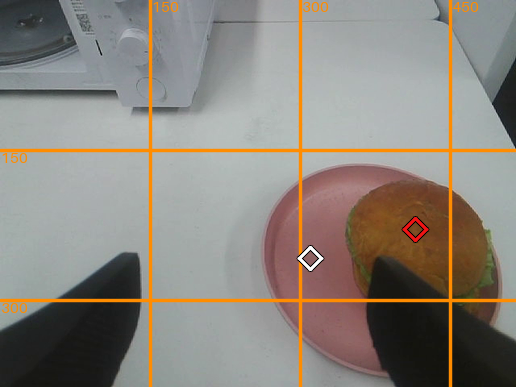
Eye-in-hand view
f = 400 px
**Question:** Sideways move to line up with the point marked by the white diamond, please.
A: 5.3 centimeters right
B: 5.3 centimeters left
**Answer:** A

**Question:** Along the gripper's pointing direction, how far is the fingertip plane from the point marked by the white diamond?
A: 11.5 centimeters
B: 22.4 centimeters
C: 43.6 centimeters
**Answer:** B

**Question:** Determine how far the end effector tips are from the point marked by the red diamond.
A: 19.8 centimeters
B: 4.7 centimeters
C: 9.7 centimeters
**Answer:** A

